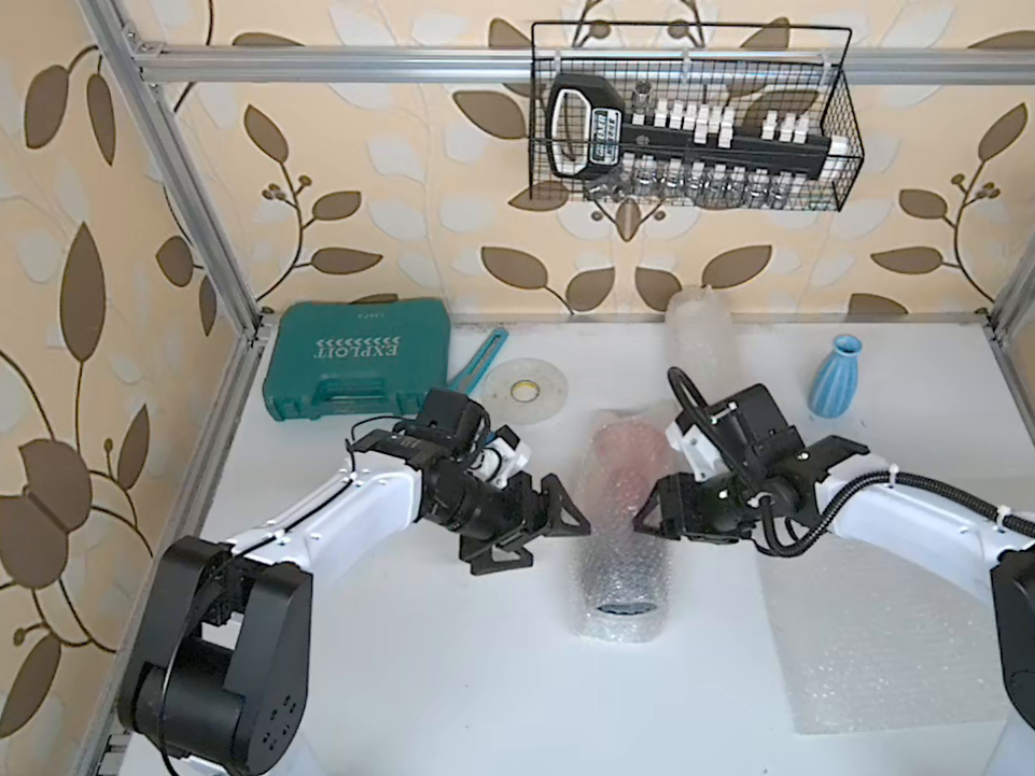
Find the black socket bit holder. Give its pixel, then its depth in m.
(592, 128), 0.857 m
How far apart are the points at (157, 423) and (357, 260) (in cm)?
35.7
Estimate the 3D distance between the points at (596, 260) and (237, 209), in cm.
51.4
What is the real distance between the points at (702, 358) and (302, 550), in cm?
68.2
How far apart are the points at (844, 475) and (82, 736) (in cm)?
86.8
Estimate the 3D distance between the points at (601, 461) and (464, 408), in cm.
24.4
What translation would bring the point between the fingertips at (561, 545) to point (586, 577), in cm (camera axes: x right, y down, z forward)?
2.7, 3.1, -1.9
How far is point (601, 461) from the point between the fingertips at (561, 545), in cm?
13.3
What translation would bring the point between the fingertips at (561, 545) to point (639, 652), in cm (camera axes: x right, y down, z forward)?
8.7, 12.7, 2.8
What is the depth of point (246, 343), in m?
1.253
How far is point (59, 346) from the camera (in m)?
0.841
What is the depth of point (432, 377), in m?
1.106
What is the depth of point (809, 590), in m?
0.939
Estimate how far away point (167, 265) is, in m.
1.050
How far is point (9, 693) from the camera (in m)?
0.771
